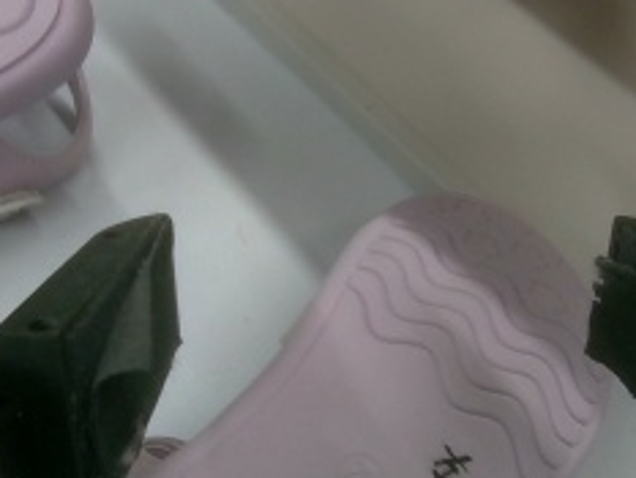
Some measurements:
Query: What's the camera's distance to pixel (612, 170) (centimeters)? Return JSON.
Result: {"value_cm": 21.0}
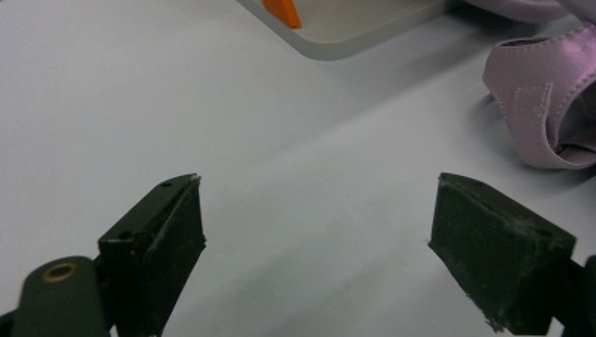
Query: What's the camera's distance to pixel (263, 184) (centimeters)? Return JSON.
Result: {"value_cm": 15.0}
